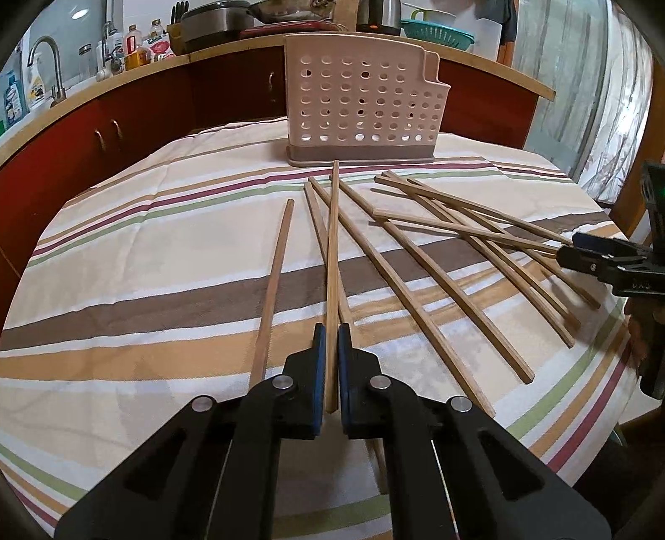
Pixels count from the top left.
Input: how far away is pixel x=429, y=181 from the camera in this shot
Output: The z-distance from the camera to pixel x=429, y=181 is 0.257 m.
Input: What's the depth of pixel x=410, y=185 in this frame?
Output: Pixel x=410, y=185 appears at a camera distance of 0.236 m.
Input: I'd like to know how much farther pixel x=506, y=115 is than pixel x=384, y=131 from where the camera is.
Output: The depth offset of pixel x=506, y=115 relative to pixel x=384, y=131 is 0.248 m.
Input: Estimate how far from the lens pixel x=340, y=181 is.
Output: In this image, the depth of pixel x=340, y=181 is roughly 0.242 m.
Input: Checking: how far is pixel x=277, y=353 from my camera right now?
Output: Pixel x=277, y=353 appears at a camera distance of 0.130 m.
Input: Measure pixel x=410, y=185 to pixel x=506, y=115, straight line.
Output: The distance from pixel x=410, y=185 to pixel x=506, y=115 is 0.589 m.
Input: What's the distance from my viewpoint to pixel x=191, y=333?
Output: The distance between the lens and pixel x=191, y=333 is 0.133 m.
